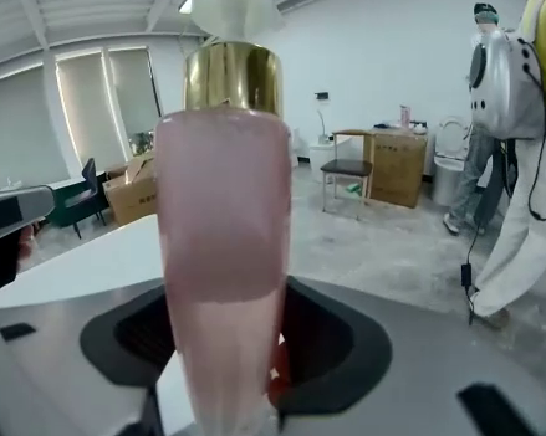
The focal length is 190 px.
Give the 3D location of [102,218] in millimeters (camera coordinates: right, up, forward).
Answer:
(-2007, -79, 1703)

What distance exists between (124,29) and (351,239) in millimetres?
4185

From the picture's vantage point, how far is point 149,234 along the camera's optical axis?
2.238ft

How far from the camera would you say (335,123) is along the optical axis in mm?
2534

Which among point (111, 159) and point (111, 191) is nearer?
point (111, 191)

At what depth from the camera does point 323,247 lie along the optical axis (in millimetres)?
1376

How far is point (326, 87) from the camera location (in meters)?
2.298

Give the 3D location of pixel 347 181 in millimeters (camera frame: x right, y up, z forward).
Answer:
(928, 421, 2284)

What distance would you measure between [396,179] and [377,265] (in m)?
0.910

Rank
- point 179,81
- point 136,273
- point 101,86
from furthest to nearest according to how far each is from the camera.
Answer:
point 179,81 > point 101,86 > point 136,273

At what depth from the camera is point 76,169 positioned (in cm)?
199.1

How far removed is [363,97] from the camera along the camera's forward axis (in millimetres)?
2090

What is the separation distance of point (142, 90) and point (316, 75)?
3.025 m

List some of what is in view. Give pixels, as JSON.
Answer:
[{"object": "bottle", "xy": [224, 242]}]

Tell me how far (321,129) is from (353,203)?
1.470 meters

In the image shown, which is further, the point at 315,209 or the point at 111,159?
the point at 111,159

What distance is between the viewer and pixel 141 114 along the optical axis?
100.26 inches

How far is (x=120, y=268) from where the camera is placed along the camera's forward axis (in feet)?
1.847
